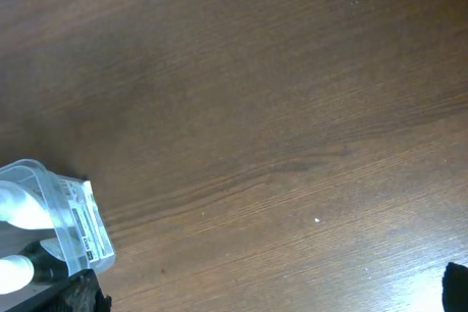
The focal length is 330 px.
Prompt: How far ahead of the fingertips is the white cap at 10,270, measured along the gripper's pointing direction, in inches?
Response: 5.8

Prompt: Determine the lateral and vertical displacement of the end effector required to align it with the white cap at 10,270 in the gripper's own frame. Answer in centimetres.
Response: 21.5 left and 12.9 down

